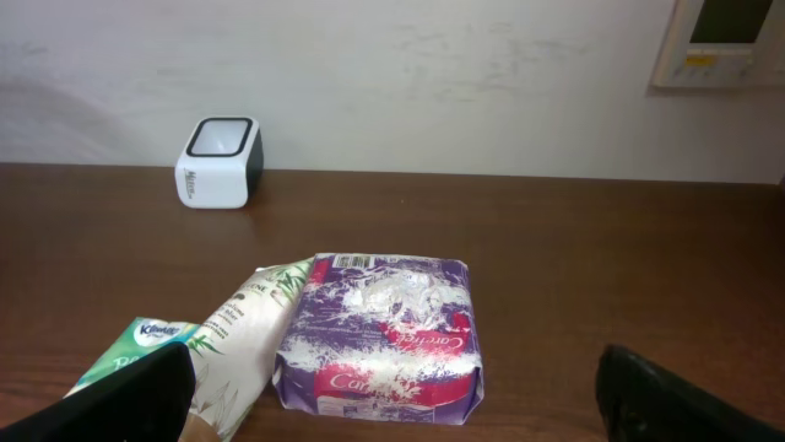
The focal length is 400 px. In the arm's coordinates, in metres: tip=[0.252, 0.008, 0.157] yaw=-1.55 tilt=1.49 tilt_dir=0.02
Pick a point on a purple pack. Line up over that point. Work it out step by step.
Purple pack: pixel (380, 362)
Where the gripper would land: below the image
Error right in the image ≈ -0.006 m
Error up in the image ≈ 0.101 m
Image right, in the arm's axes = (cos(yaw), sin(yaw)) = (cos(-1.55), sin(-1.55)) = (0.021, -1.000)
Image up, in the arm's axes = (-sin(yaw), cos(yaw)) = (1.000, 0.021)
Move = error right * image right + error up * image up = -0.006 * (0.021, -1.000) + 0.101 * (1.000, 0.021) = (0.101, 0.008) m
New position = tip + move = (0.252, 0.008) + (0.101, 0.008) = (0.353, 0.016) m
Length of the move = sqrt(0.101^2 + 0.008^2) = 0.101 m
Already lined up (within 0.02 m)? 0.101 >= 0.02, so no
